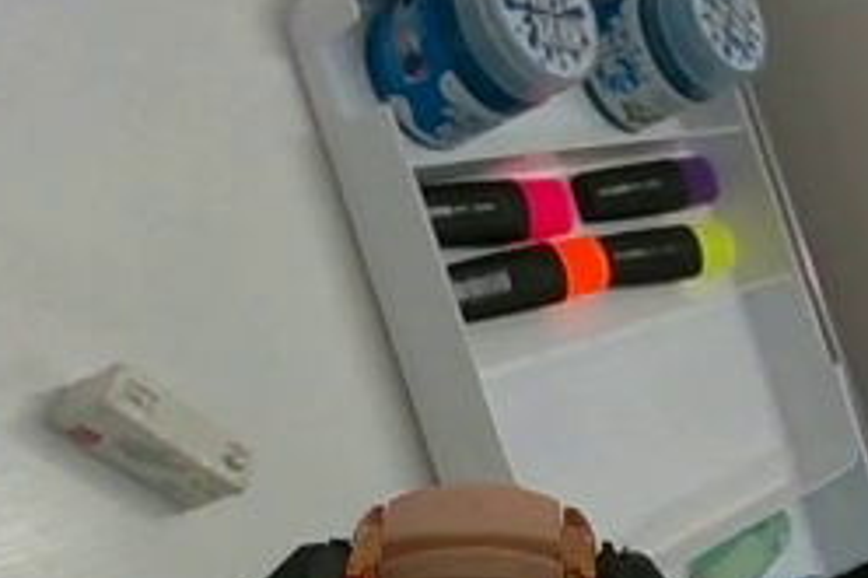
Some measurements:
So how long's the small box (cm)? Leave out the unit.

6.0

